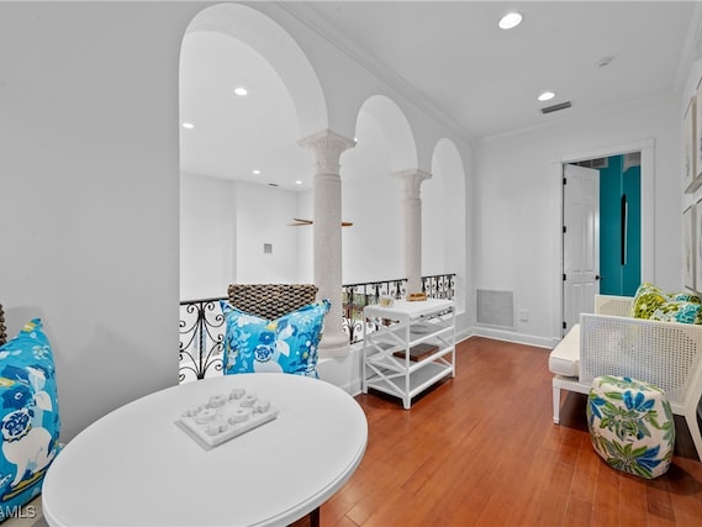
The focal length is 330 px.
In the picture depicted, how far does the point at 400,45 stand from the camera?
2.72 meters

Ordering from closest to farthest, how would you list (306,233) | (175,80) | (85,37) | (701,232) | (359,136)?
1. (85,37)
2. (175,80)
3. (701,232)
4. (359,136)
5. (306,233)

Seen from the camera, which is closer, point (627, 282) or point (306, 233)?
point (627, 282)

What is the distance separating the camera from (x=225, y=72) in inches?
116

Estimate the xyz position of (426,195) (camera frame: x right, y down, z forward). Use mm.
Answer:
(1425, -1289, 6292)

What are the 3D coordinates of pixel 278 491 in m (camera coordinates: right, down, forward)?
(-0.17, 0.53, 0.76)

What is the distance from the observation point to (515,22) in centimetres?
244

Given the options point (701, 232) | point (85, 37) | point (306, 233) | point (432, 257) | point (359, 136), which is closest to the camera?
point (85, 37)

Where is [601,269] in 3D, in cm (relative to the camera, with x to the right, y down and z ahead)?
(393, 10, 524)

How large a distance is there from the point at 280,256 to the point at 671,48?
707 cm

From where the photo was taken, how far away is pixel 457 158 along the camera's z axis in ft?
15.0

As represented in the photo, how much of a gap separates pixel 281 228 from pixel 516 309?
549 centimetres

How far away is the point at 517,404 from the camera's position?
267 centimetres

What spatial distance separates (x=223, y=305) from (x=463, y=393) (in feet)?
7.11

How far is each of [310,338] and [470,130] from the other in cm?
401

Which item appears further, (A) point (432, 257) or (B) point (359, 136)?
(A) point (432, 257)

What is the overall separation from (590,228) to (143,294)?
16.8 ft

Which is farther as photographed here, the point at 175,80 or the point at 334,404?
the point at 175,80

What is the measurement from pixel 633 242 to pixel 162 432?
6.37 metres

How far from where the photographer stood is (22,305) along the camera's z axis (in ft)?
4.16

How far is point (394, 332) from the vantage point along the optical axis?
2.92 metres

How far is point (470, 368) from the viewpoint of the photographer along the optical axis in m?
3.50

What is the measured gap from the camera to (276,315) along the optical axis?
2.03m
